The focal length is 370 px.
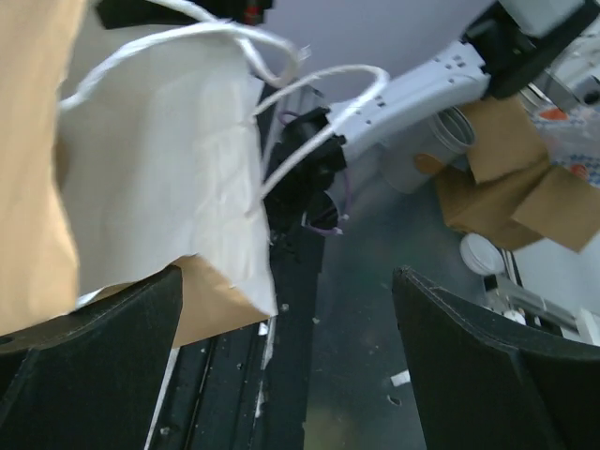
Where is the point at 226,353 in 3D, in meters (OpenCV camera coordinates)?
(-0.085, 0.139, 0.410)

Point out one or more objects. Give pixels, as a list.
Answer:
- bag (169,169)

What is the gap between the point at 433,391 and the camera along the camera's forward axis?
10.4 centimetres

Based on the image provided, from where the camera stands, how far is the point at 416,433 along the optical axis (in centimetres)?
48.2

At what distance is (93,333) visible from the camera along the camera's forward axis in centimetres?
8.5

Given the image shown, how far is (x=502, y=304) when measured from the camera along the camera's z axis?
0.711m

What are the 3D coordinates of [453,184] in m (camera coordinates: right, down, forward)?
(0.310, -0.093, 0.752)

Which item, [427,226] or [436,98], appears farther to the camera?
[427,226]

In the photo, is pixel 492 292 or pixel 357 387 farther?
pixel 492 292

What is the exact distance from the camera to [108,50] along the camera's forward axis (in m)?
0.236

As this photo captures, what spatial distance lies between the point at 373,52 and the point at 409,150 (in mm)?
196

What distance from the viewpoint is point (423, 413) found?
0.374ft

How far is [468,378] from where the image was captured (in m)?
0.083

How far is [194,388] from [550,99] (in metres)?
0.753

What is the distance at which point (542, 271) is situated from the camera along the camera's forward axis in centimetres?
236.8

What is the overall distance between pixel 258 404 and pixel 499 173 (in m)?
0.532

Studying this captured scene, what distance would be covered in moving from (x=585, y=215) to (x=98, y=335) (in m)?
0.795

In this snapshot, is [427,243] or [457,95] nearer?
[457,95]
